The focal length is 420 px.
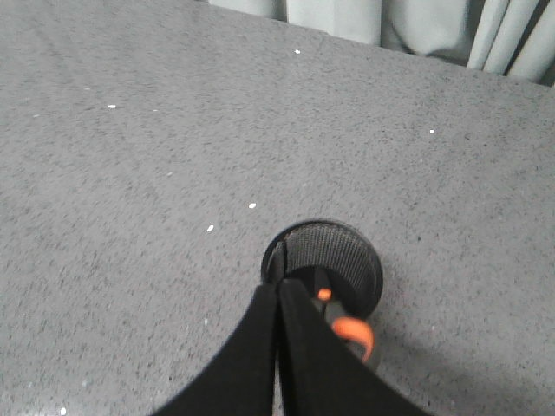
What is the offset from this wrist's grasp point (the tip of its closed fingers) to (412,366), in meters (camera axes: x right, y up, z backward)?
(0.111, -0.110, -0.246)

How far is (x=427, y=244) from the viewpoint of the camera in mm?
422

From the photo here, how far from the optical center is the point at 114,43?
22.85 inches

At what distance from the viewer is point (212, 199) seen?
0.45 metres

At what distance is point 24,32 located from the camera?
59.5 cm

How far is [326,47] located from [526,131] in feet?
0.87

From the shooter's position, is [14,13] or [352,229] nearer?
[352,229]

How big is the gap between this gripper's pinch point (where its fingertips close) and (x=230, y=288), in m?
0.29

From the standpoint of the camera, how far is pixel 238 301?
0.40 metres

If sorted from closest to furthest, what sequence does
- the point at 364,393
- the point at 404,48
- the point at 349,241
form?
1. the point at 364,393
2. the point at 349,241
3. the point at 404,48

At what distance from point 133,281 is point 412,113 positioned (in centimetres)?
36.3

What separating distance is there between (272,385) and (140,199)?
1.356 ft

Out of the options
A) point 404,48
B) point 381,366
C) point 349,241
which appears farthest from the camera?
point 404,48

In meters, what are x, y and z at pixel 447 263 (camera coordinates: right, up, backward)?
(0.161, -0.062, -0.412)

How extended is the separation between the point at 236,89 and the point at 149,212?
19.3 centimetres

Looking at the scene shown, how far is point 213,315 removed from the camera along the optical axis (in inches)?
15.29

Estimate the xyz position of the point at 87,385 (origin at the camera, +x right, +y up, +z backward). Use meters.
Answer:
(-0.162, -0.156, -0.359)

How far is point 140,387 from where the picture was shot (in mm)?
357

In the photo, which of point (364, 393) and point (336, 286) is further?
point (336, 286)

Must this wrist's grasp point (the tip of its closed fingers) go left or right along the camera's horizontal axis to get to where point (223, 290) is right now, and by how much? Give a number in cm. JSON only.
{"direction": "left", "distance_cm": 5.5}

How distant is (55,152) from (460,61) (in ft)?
1.69

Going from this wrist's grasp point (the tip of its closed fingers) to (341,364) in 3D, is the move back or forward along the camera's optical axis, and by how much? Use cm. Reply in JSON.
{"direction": "back", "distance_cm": 4.3}

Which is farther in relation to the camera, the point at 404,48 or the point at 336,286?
the point at 404,48

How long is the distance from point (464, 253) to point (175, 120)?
0.35 m

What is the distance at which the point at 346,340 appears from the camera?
0.26 meters

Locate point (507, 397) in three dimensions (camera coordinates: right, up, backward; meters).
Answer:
(0.185, -0.162, -0.350)

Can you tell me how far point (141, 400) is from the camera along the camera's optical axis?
35.2cm
